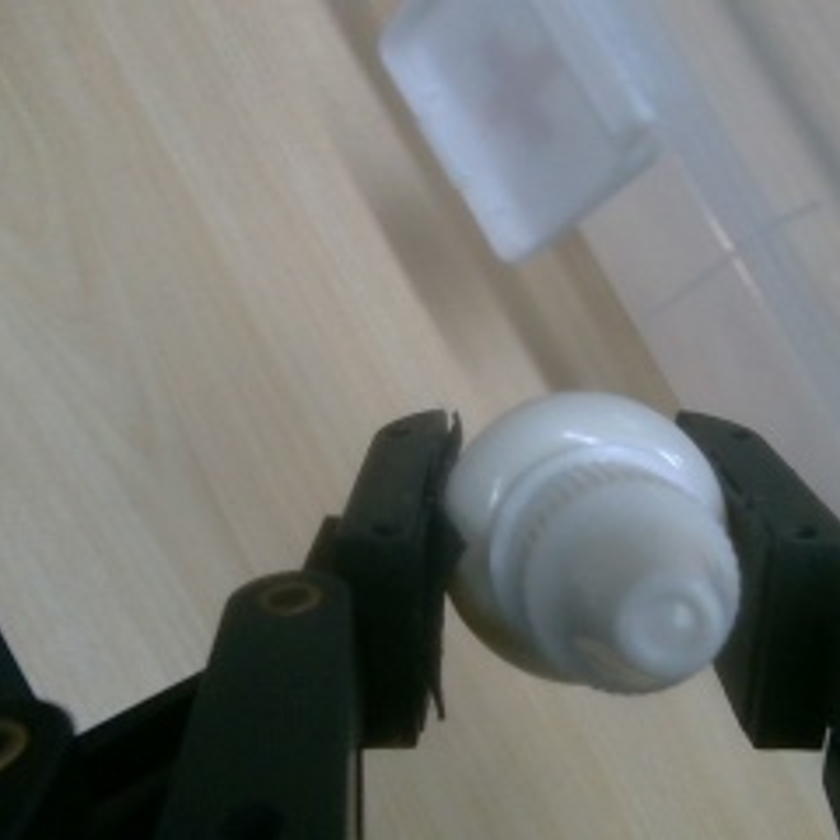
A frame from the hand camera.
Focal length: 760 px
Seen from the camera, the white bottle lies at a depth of 7 cm.
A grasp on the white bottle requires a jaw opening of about 3 cm.
